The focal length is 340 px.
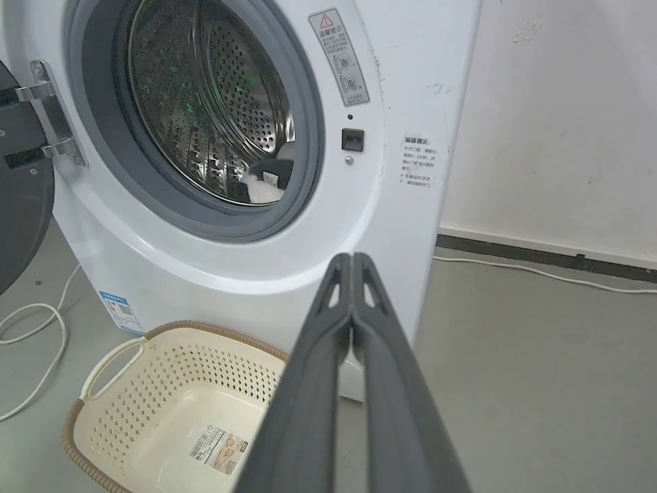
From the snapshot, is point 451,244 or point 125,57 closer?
point 125,57

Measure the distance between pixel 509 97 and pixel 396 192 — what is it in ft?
1.784

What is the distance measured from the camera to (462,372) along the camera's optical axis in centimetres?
64.6

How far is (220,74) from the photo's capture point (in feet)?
2.188

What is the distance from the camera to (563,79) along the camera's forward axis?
2.186 ft

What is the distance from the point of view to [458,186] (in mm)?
845

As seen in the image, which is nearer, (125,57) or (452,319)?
(125,57)

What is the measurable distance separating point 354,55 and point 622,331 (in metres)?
0.817

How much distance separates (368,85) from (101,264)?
558 mm

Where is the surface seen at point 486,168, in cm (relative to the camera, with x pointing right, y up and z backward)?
(37.8, 18.7, -80.2)

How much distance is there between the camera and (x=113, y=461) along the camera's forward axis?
0.488m

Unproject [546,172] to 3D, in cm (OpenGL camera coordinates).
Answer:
(50.2, 17.1, -76.1)

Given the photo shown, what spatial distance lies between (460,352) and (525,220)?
0.390m

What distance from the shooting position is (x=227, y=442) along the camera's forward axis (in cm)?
54.6

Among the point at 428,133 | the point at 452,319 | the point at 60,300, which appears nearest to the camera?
the point at 428,133

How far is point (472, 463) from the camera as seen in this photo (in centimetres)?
51.4

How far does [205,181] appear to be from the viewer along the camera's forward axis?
1.966 ft

